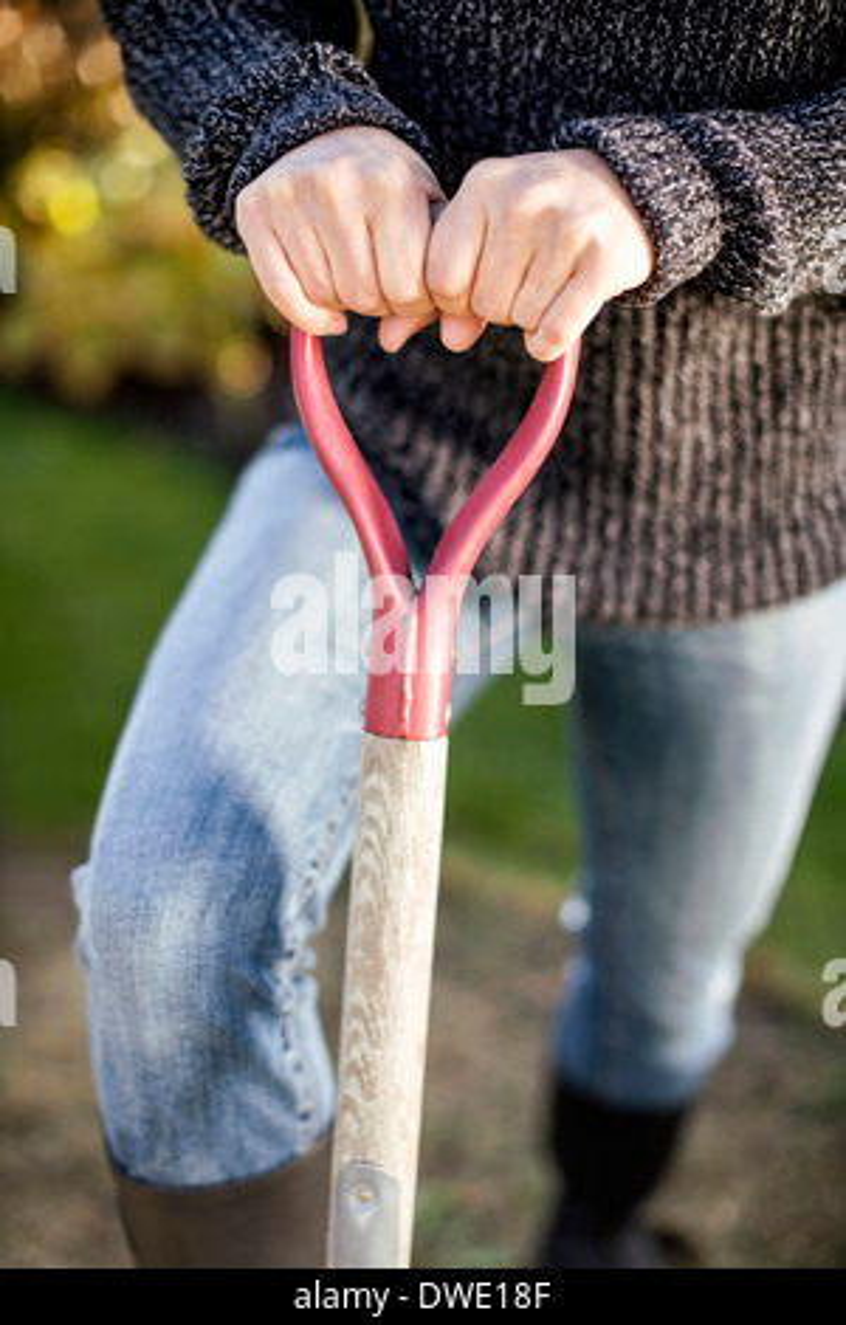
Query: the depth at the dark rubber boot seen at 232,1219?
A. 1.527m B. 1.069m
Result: B.
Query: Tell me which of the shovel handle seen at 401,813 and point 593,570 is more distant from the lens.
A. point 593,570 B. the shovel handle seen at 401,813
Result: A.
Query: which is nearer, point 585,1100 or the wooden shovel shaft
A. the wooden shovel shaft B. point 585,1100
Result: A.
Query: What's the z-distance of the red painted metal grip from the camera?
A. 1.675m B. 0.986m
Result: B.
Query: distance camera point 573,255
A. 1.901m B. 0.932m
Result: B.
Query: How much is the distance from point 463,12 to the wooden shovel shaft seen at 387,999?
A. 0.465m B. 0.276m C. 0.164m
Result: A.
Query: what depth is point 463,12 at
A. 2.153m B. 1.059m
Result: B.
